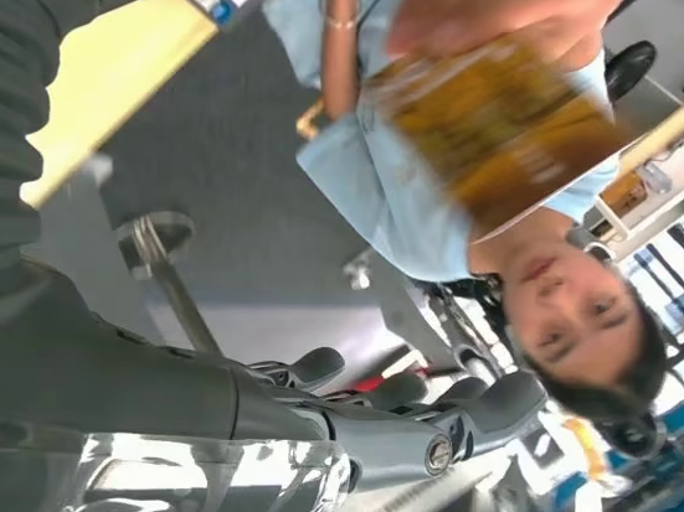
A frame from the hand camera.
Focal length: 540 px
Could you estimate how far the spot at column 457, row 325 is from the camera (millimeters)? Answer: 1949 mm
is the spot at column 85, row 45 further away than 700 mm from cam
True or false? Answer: false
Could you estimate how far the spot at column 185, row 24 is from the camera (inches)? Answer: 20 in
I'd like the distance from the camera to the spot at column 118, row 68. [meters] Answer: 0.52 m
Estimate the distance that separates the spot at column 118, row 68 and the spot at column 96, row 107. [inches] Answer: 2 in
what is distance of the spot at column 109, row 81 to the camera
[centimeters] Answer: 52 cm
